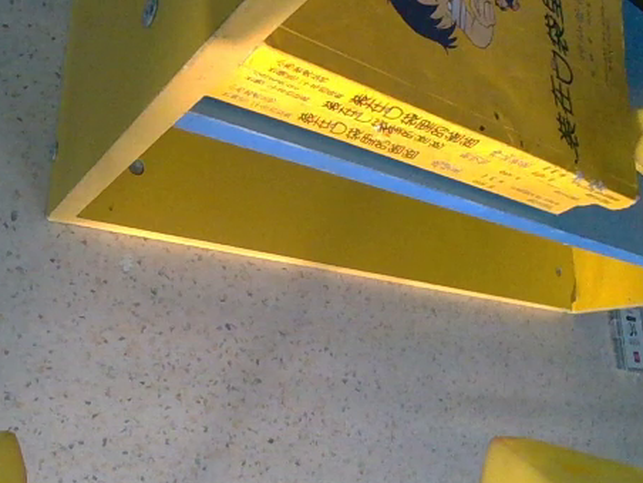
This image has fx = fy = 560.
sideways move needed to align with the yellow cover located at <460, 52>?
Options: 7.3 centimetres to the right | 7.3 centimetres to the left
7.3 centimetres to the right
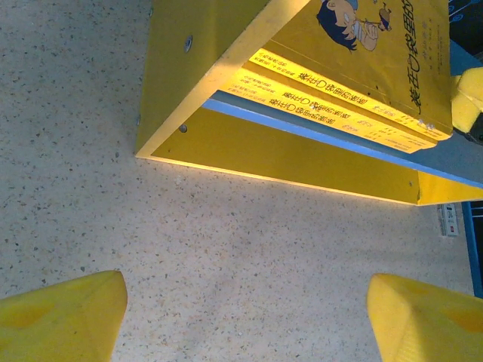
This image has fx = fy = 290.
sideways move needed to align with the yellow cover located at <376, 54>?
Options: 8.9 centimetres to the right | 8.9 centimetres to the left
8.9 centimetres to the right
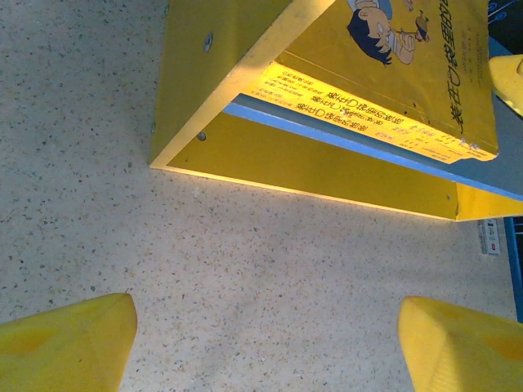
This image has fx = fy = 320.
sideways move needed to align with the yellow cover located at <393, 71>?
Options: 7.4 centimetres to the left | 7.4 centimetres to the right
7.4 centimetres to the right
